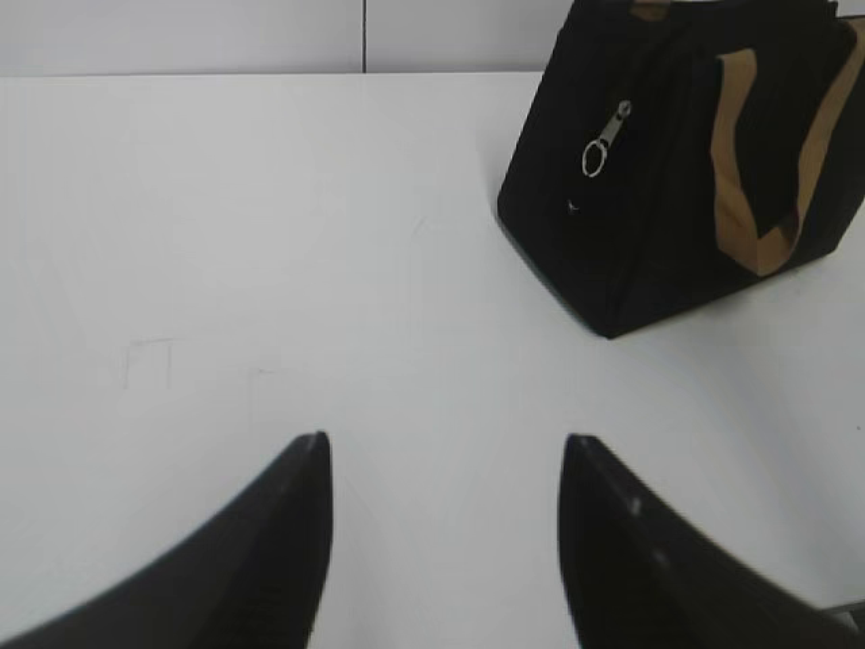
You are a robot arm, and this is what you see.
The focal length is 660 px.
Relative to the hand, does the bag at (649,203) fall on the left or right?
Right, no doubt.

Estimate how much forward motion is left before the fingertips come level with the bag at (649,203). Report lengths in cm. Roughly is fine.
27 cm forward.

